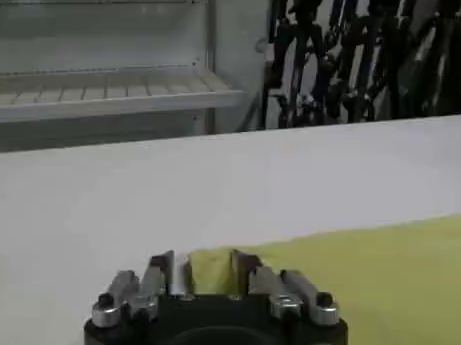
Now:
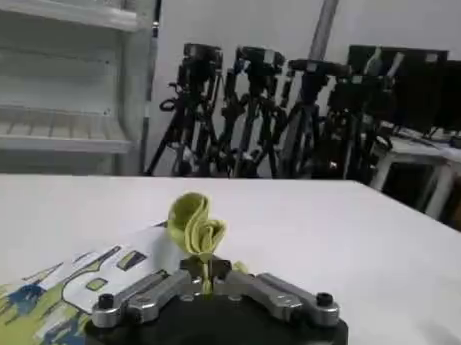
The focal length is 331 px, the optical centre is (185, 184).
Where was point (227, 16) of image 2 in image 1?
out of view
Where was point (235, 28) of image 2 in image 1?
out of view
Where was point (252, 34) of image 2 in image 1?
out of view
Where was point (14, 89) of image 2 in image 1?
[95, 49]
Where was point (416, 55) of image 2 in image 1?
out of view
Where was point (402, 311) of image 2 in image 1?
out of view
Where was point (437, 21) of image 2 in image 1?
out of view
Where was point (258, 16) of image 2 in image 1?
out of view
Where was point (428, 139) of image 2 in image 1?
out of view
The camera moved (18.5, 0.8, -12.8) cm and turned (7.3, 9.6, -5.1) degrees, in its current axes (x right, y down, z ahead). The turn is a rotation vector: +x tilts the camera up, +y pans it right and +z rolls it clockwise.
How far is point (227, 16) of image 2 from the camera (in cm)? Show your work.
Match in image 1: out of view, so can't triangulate
Depth ≈ 156.0 cm
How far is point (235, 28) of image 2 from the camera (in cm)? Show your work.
Match in image 1: out of view, so can't triangulate
Depth ≈ 159.7 cm
